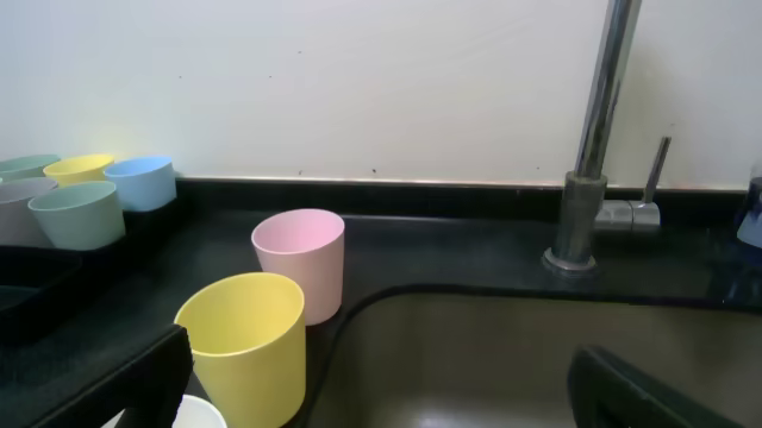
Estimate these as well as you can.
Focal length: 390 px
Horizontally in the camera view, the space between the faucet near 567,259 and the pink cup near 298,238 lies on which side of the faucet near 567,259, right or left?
left
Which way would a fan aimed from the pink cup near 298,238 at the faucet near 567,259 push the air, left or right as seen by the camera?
right
